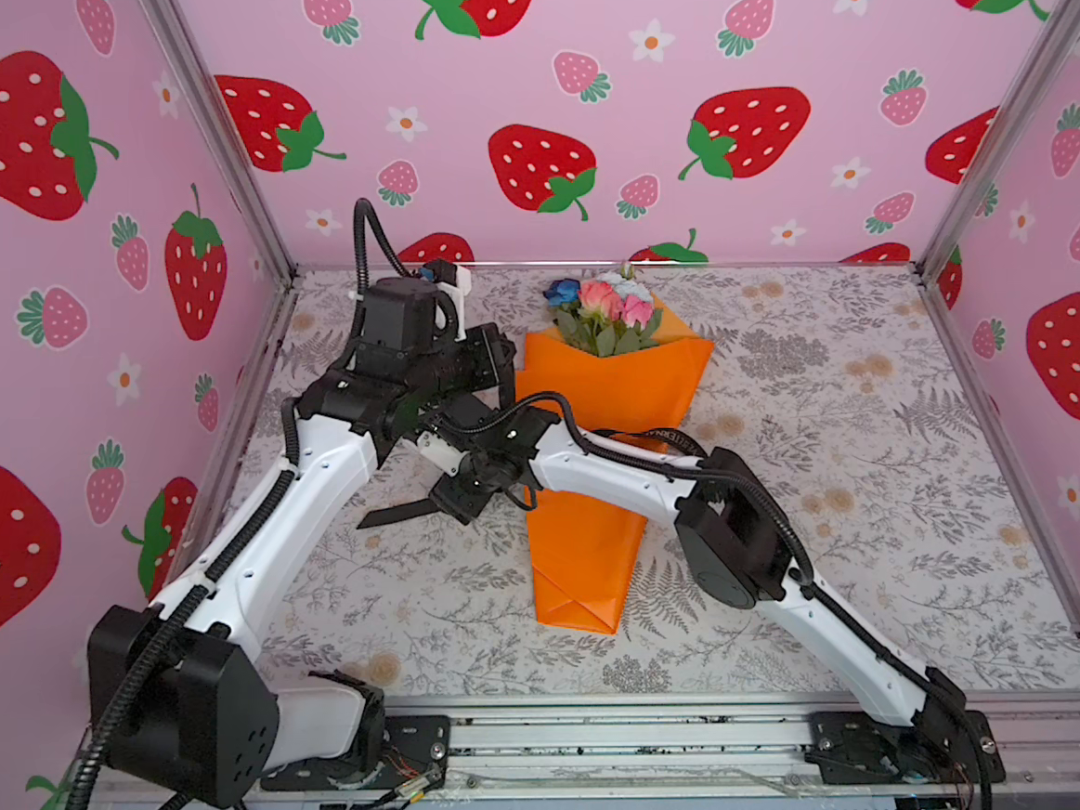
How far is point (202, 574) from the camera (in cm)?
42.9
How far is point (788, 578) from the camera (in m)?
0.627
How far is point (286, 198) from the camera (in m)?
1.145
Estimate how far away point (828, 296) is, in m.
1.209
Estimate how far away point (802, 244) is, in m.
1.257
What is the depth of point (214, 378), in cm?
103.7
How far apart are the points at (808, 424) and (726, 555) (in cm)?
50.0
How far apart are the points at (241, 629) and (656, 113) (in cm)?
88.8
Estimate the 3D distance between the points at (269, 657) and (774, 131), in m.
1.025
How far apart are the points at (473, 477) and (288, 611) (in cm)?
29.7
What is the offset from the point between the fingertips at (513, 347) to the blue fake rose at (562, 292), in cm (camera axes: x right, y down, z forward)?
5.2, -8.6, 33.1
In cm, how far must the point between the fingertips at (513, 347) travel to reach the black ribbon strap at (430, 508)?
29.6
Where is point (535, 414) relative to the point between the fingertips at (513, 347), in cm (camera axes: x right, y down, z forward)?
2.9, 7.2, -6.4
